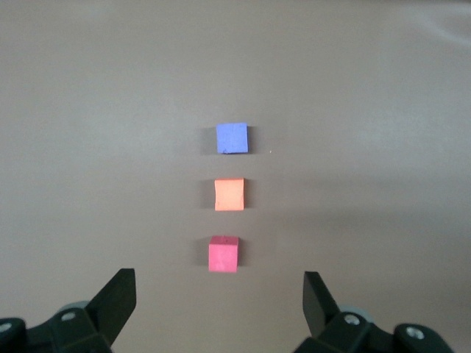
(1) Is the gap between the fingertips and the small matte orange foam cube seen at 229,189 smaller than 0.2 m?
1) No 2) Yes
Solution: 1)
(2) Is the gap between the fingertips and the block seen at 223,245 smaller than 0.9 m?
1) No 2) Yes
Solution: 2)
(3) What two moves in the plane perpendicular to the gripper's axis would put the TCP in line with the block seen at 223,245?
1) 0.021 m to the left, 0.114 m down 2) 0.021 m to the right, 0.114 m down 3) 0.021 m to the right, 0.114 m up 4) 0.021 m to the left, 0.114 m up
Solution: 1)
